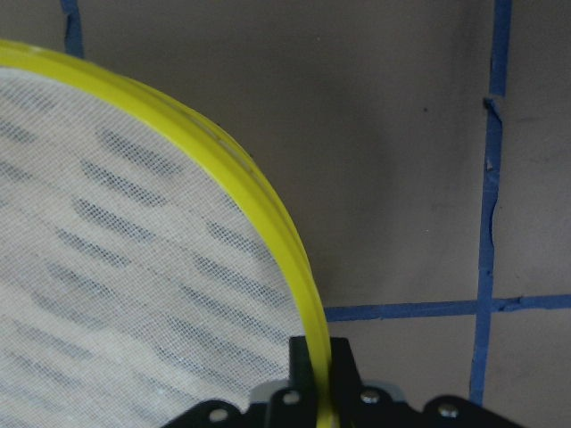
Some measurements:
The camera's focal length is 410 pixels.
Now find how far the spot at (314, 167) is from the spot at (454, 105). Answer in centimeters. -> About 9.0 cm.
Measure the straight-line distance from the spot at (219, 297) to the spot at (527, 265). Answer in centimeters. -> About 20.9 cm.
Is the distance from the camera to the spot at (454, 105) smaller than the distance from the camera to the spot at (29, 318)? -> No.
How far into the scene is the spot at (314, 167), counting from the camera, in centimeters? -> About 24.7 cm.
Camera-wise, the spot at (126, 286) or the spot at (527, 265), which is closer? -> The spot at (126, 286).
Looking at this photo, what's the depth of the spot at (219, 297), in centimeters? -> About 16.2 cm.
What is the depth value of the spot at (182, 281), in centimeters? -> About 16.2 cm.
